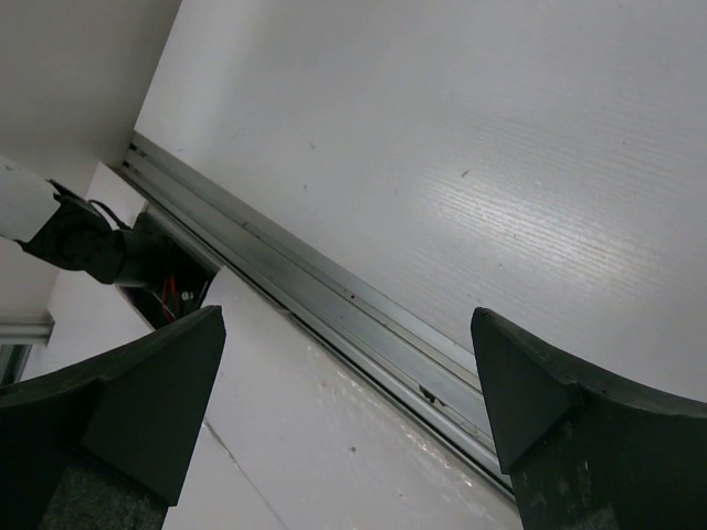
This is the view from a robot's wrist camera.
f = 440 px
Input: Measure the straight-line distance from the surface at (392, 99) to the surface at (176, 119). Use centimetres. A rough figure will do. Use a full sentence.
Output: The Euclidean distance from the surface at (392, 99) to the surface at (176, 119) measures 36 centimetres.
Input: Between the surface at (392, 99) and the surface at (176, 119), what's closest to the camera? Use a full sentence.
Output: Of the surface at (392, 99) and the surface at (176, 119), nearest the camera position is the surface at (392, 99).
Input: What's the camera depth reading for the surface at (498, 129)? Use centimetres. A rough figure will do. Use a full sentence.
Output: Looking through the camera, the surface at (498, 129) is about 30 centimetres away.
Input: What's the distance from my viewpoint to the surface at (557, 411)? Use centimetres. A rough figure will do. Use a full sentence.
Output: The surface at (557, 411) sits 8 centimetres from the camera.
Input: From the camera's viewpoint, is the surface at (22, 266) closer in than the surface at (72, 440)? (Y/N)
Output: N
